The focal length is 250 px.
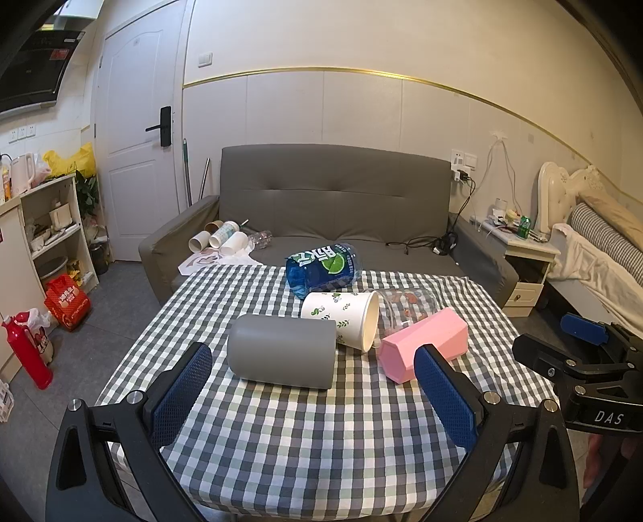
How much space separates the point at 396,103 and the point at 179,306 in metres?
1.248

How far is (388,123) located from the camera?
3.298 ft

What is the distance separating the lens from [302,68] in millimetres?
903

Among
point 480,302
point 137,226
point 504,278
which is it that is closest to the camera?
point 480,302

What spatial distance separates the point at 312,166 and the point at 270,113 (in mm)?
375

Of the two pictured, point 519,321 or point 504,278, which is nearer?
point 504,278

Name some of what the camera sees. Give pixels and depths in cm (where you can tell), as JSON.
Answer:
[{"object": "checked counter", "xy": [322, 442], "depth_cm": 18.1}, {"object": "clear cup", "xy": [410, 307]}, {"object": "paper cup", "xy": [342, 317]}, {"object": "grey cup", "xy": [281, 351], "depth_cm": 21.3}, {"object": "pink cup", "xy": [423, 331], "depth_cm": 23.6}]

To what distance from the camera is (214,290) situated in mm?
387

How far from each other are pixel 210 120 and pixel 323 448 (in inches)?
56.05

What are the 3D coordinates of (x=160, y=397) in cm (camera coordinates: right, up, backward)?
(-4.9, -4.0, -6.3)

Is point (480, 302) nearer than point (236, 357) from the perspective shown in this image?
No

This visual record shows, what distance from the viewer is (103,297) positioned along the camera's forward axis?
3.722ft

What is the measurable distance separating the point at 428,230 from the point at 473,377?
3.248 feet

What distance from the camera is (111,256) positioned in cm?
150.7

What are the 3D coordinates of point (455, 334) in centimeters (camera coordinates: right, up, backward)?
(15.5, -6.4, -23.0)

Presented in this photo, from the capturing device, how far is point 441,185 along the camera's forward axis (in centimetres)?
102.2

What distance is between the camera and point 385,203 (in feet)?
3.533

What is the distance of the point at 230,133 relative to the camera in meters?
1.089
